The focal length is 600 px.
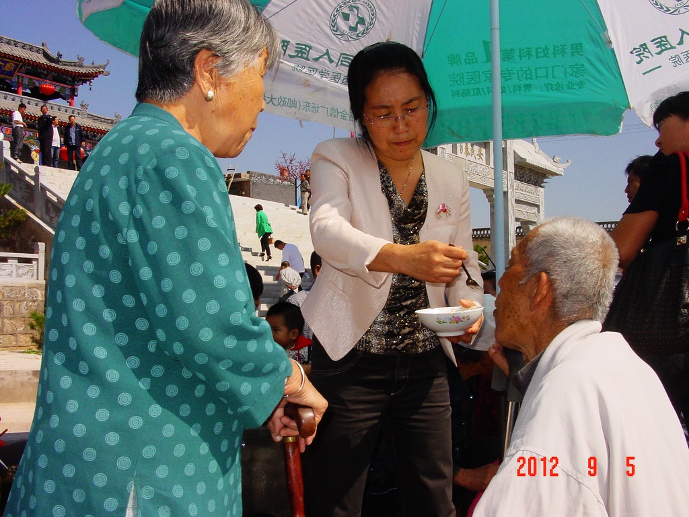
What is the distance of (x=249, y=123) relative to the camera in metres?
1.54

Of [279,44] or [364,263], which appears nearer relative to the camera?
[279,44]

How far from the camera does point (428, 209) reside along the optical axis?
238 cm

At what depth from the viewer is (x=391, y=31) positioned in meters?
3.37

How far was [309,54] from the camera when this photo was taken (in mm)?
3221

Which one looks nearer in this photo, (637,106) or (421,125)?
(421,125)

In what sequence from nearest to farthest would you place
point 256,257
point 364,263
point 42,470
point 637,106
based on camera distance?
point 42,470
point 364,263
point 637,106
point 256,257

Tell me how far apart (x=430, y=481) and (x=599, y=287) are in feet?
3.46

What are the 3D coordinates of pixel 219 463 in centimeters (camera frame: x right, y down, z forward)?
(-29, 47, 137)

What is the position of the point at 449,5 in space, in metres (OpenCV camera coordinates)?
(0.59, -1.42, 3.35)

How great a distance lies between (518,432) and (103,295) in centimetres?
100

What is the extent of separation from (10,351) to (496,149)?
1200 centimetres

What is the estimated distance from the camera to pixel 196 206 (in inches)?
48.6

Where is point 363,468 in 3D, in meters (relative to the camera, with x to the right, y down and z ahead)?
(0.07, 0.80, 2.27)

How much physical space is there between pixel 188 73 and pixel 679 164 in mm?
2120

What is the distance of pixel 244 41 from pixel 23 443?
3.04m

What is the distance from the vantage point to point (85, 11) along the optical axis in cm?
297

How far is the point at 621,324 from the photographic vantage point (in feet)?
8.38

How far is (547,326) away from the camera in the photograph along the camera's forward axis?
1.78 metres

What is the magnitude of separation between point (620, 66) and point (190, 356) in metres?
2.78

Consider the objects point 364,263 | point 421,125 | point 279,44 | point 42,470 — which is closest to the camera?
point 42,470

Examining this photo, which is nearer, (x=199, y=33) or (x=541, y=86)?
(x=199, y=33)

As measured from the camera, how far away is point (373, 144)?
95.1 inches
